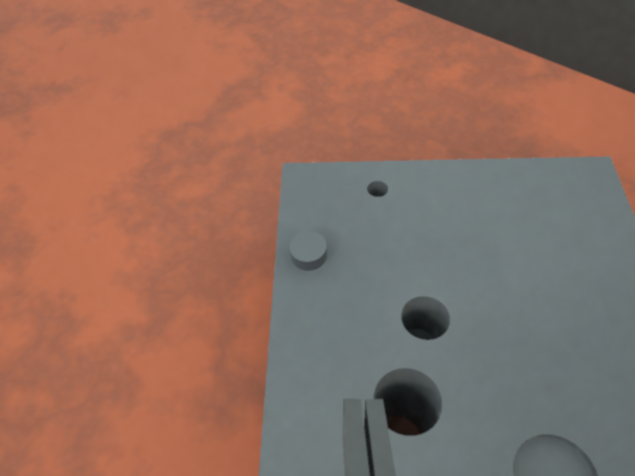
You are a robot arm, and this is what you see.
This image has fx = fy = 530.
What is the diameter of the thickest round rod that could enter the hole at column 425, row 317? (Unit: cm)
1.8

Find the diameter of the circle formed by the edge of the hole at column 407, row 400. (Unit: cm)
2.3

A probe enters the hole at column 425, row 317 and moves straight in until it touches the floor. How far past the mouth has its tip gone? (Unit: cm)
2.9

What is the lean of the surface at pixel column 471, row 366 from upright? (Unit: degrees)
90

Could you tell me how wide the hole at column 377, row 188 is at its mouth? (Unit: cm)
0.9

